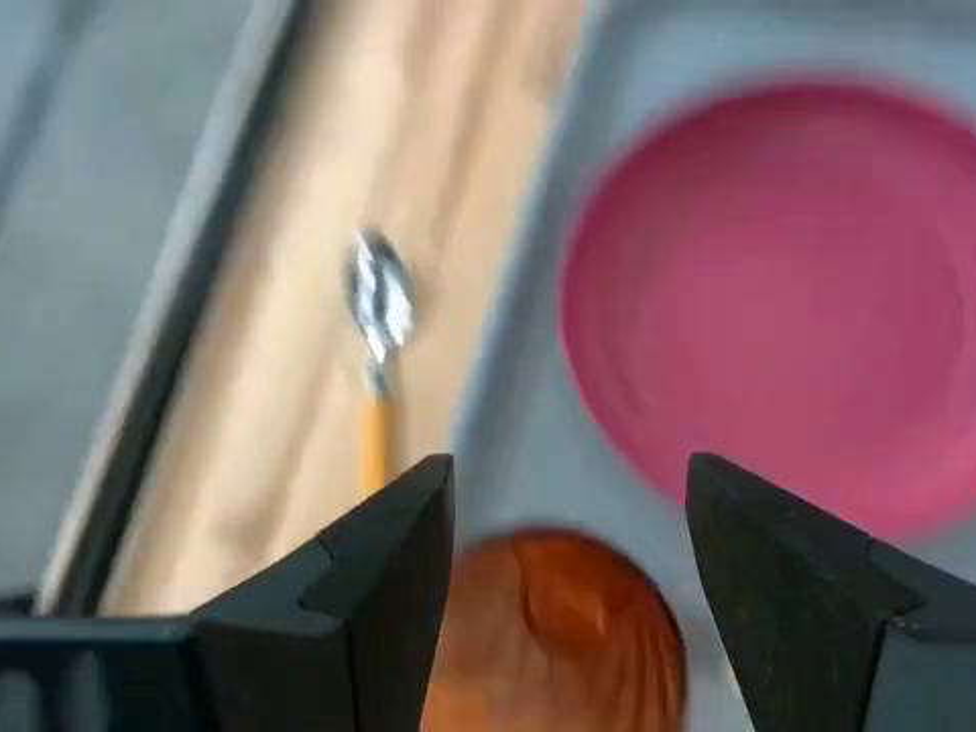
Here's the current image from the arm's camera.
The gap from the gripper tips to the cup at pixel x=556, y=613 is around 10.4in.
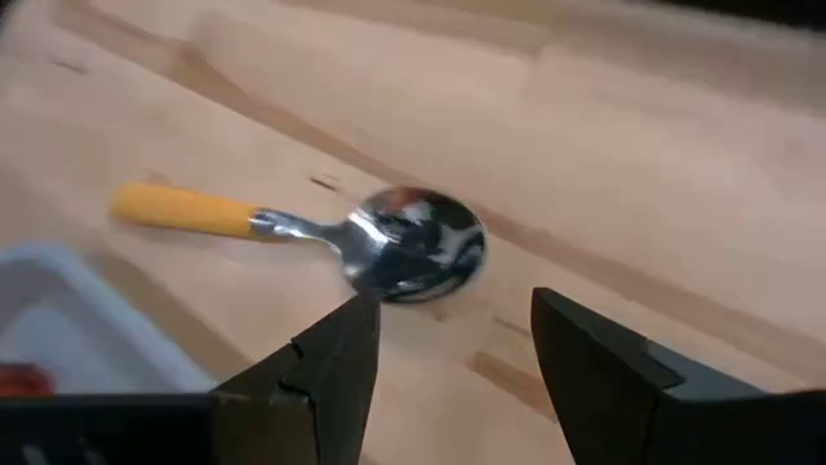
The gap from the gripper tips to the spoon at pixel x=413, y=246 is around 1.6in.
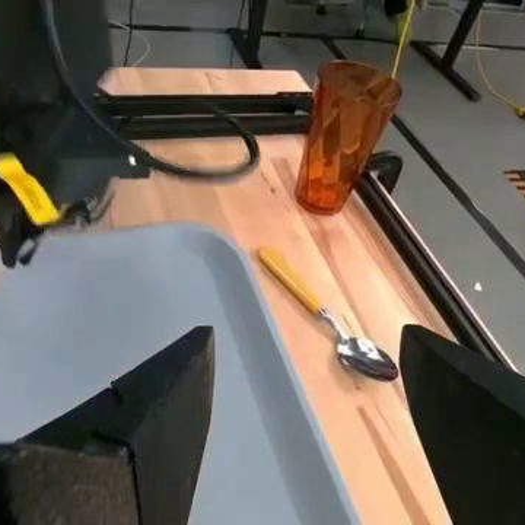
The gap from the gripper tips to the yellow handle at pixel x=293, y=280 is around 14.9in.
